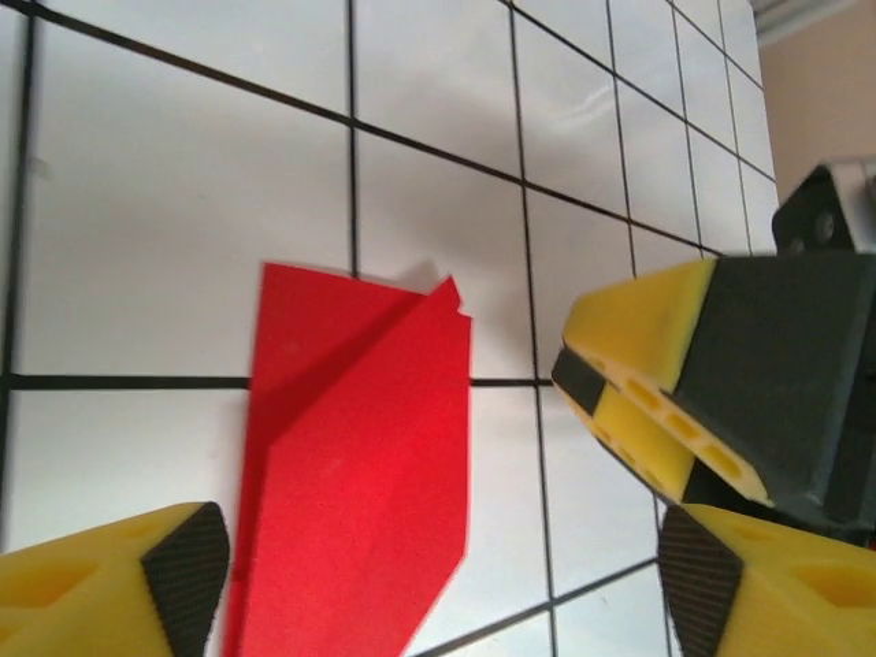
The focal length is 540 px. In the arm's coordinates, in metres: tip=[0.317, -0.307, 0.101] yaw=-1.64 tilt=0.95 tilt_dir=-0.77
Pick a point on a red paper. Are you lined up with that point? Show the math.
Red paper: pixel (353, 493)
Spot straight below the gripper: (235, 492)
Error right in the picture ≈ 0.040 m
Error up in the picture ≈ -0.002 m
Picture right, in the arm's axes = (cos(yaw), sin(yaw)) = (cos(-1.64), sin(-1.64)) = (-0.069, -0.998)
Picture up, in the arm's axes = (-sin(yaw), cos(yaw)) = (0.998, -0.069)
Move = error right * picture right + error up * picture up = 0.040 * (-0.069, -0.998) + (-0.002) * (0.998, -0.069) = (-0.005, -0.040) m
Target = tip + move = (0.317, -0.307) + (-0.005, -0.040) = (0.312, -0.347) m
Length of the move = sqrt((-0.005)^2 + (-0.040)^2) = 0.040 m
Lined up (within 0.02 m)? 0.040 >= 0.02, so no
